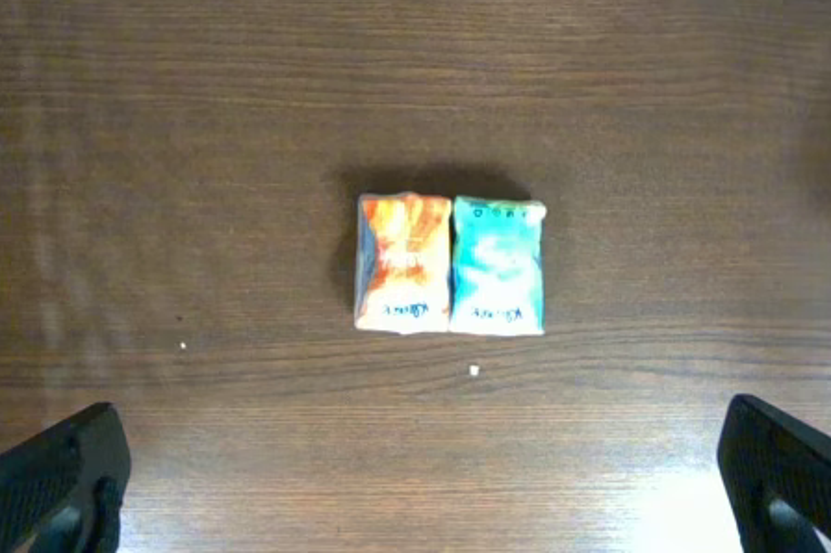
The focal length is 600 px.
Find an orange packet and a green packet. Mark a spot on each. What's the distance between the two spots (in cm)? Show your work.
Orange packet: at (403, 240), depth ≈ 32.7 cm
Green packet: at (498, 225), depth ≈ 32.5 cm
Gap across the image ≈ 5.2 cm
Depth gap = 32.7 - 32.5 = 0.2 cm
Total distance = √(gap across the image² + depth gap²) = √(5.2² + 0.2²) = 5.2 cm
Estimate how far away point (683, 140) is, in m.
0.360
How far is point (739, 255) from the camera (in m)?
0.365
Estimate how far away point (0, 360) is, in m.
0.350
